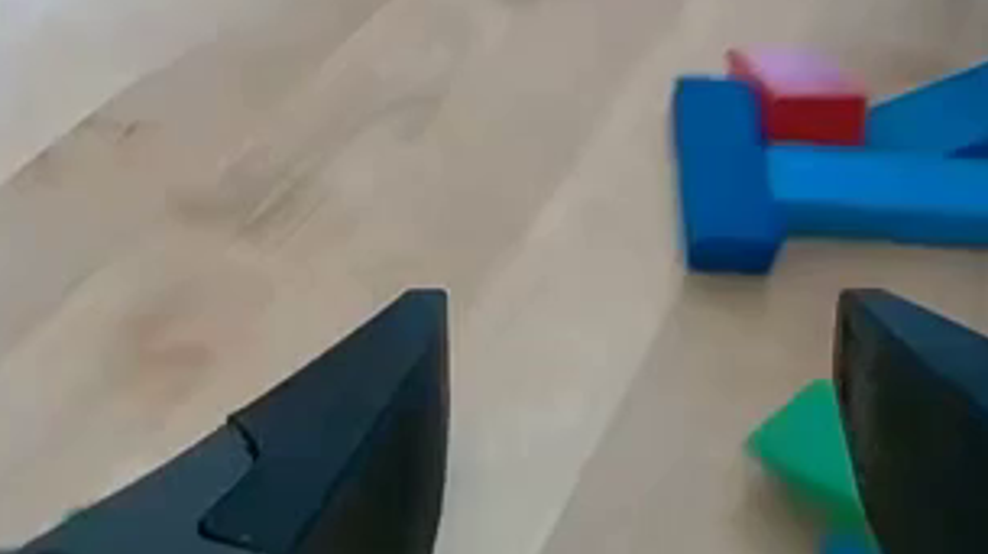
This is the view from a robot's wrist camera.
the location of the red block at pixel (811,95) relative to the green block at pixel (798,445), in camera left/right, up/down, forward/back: 25 mm right, 83 mm up and 85 mm forward
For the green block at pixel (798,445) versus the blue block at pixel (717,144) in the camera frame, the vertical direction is down.
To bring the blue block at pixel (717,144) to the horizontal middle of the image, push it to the left.
